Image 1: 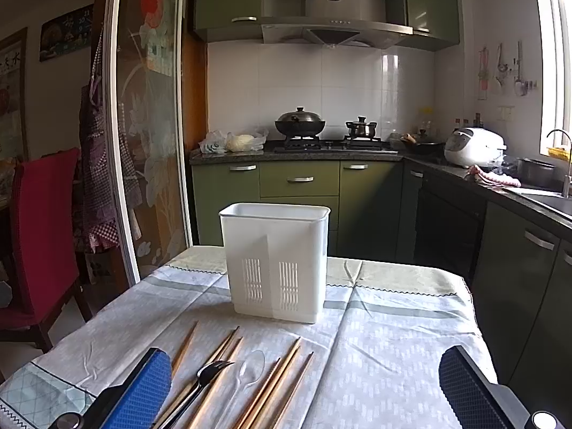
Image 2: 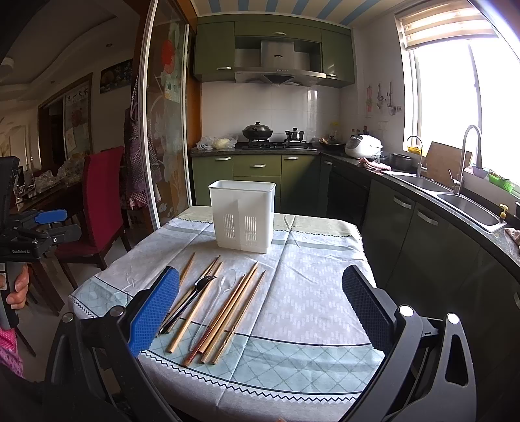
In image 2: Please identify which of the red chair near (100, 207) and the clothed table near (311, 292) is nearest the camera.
The clothed table
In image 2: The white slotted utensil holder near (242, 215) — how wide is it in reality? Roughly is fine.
Around 6 inches
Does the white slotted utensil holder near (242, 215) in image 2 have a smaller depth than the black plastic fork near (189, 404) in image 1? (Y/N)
N
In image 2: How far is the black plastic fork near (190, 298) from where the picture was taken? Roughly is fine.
Around 13 inches
